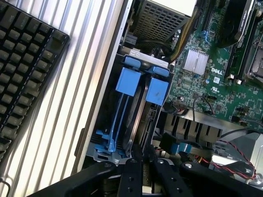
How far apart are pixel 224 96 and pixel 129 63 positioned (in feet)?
0.88

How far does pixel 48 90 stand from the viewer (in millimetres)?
313

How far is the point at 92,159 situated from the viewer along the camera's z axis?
0.18 meters

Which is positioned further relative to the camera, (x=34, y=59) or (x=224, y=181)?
(x=34, y=59)

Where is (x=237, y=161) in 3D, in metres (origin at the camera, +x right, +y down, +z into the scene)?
(0.145, 0.084, 0.218)

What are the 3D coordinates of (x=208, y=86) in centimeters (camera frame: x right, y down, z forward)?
(16.3, -2.8, 33.7)

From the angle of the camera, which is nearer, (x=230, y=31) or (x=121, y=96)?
(x=121, y=96)

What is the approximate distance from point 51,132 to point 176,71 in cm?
27.7

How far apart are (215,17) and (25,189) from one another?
20.42 inches

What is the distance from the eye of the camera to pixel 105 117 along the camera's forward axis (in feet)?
0.69

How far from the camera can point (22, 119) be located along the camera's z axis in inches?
11.31

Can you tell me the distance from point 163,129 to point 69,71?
8.27 inches

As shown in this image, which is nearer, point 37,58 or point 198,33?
point 37,58

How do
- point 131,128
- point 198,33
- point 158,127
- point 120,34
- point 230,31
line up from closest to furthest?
point 120,34 → point 131,128 → point 158,127 → point 230,31 → point 198,33

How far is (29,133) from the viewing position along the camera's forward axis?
0.31 m

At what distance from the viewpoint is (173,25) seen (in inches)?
7.80

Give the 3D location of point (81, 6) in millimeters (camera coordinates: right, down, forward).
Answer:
(-98, -187, 317)

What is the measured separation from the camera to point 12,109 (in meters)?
0.28

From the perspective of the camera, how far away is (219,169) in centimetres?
24.5

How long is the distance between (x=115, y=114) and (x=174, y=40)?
0.680ft

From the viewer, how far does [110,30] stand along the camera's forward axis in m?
0.33

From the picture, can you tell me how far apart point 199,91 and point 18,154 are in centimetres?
38.1

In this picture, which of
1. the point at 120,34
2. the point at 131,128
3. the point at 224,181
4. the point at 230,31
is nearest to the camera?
the point at 224,181
